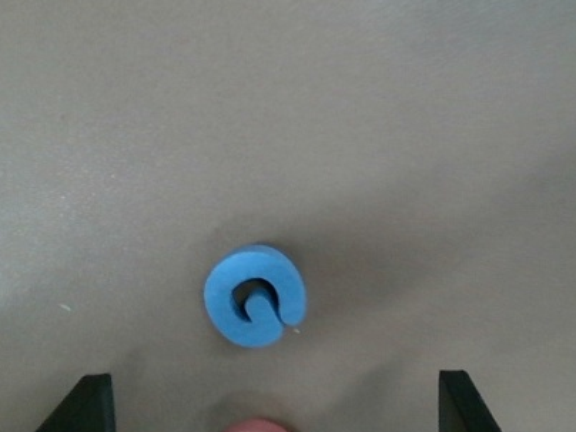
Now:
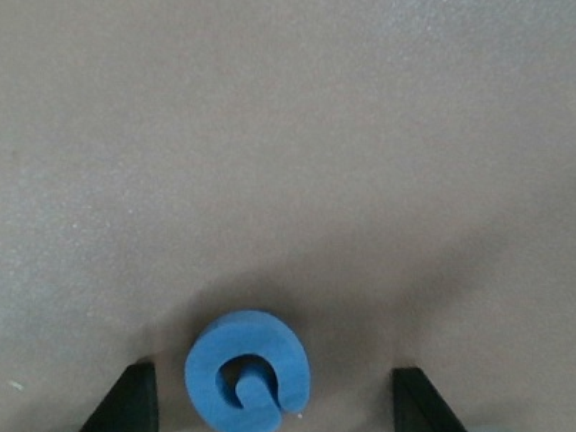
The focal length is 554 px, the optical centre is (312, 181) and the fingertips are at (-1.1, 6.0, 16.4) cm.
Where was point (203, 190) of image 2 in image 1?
[218, 146]
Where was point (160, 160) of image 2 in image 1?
[183, 122]
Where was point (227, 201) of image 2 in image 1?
[238, 156]
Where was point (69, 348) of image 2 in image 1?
[108, 277]
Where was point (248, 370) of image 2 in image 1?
[255, 291]
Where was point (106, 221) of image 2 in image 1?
[139, 172]
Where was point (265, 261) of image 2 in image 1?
[270, 206]
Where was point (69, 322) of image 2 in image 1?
[108, 255]
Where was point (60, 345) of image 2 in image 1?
[101, 274]
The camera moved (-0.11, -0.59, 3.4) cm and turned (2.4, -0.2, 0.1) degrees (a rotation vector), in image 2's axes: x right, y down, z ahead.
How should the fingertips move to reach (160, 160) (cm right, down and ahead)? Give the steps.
Match in image 1: (183, 122)
Lens distortion: small
Without the rotation = (183, 122) rotated by (-2.4, 0.2, -0.1) degrees = (185, 146)
Parallax in x = 185 - 160 = 25 px
Pixels from centre = 185 - 312 = -127 px
Depth = (focal length * move right - pixels from centre * move ahead) / parallax = (554 * (-0.11) - (-127) * 3.4) / 25 = (-60.94 - (-431.8)) / 25 = 370.86 / 25 = 14.8 cm
Right of the camera = (x - centre x) * depth / focal length = (160 - 312) * 14.8 / 554 = -4.1 cm
Down from the camera = (y - centre y) * depth / focal length = (160 - 181) * 14.8 / 554 = -0.6 cm
Offset = (right, down, depth) - fingertips = (-4.1, -0.6, 14.8) - (-1.1, 6.0, 16.4) = (-3.0, -6.6, -1.6) cm
Would closing now pinch that exact spot? no
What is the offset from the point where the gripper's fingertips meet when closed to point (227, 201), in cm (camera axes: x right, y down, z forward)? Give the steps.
Match in image 1: (238, 156)
Lens distortion: small
Without the rotation = (238, 156) rotated by (-2.4, 0.2, -0.1) degrees = (240, 179)
Parallax in y = 179 - 201 = -22 px
Pixels from centre = 179 - 181 = -2 px
Depth = (focal length * move down - pixels from centre * move ahead) / parallax = (554 * (-0.59) - (-2) * 3.4) / (-22) = (-326.86 - (-6.8)) / (-22) = -320.06 / (-22) = 14.5 cm
Right of the camera = (x - centre x) * depth / focal length = (227 - 312) * 14.5 / 554 = -2.2 cm
Down from the camera = (y - centre y) * depth / focal length = (201 - 181) * 14.5 / 554 = 0.5 cm
Offset = (right, down, depth) - fingertips = (-2.2, 0.5, 14.5) - (-1.1, 6.0, 16.4) = (-1.1, -5.5, -1.9) cm
Would closing now pinch that exact spot? no
